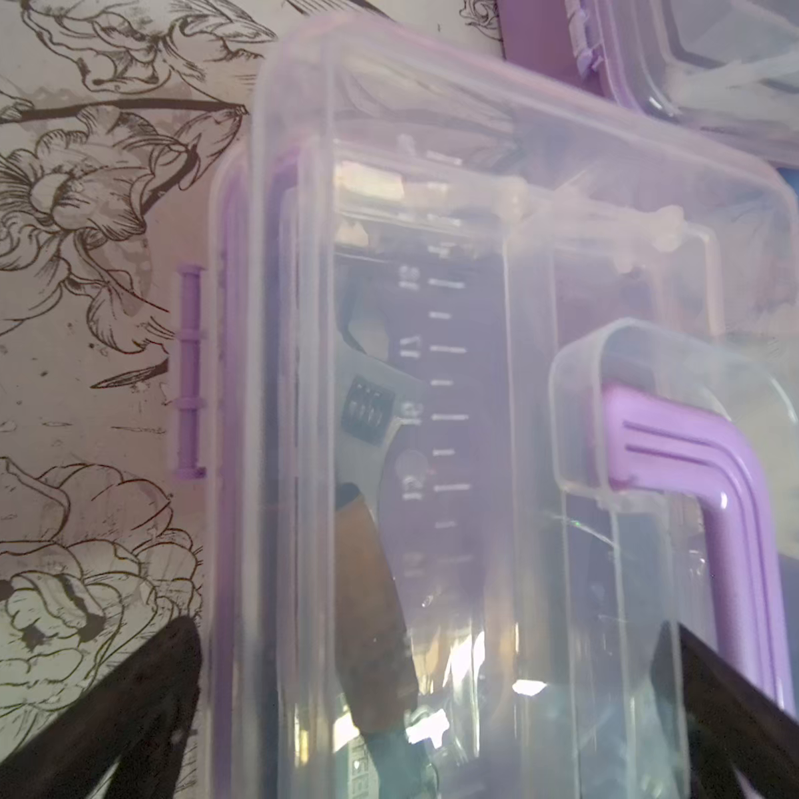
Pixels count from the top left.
required lateral move for the lid at (765, 73): right
vertical TCP jog to the lid at (765, 73) in wrist frame: up 11.4cm
the lid at (765, 73) observed depth: 17.8cm
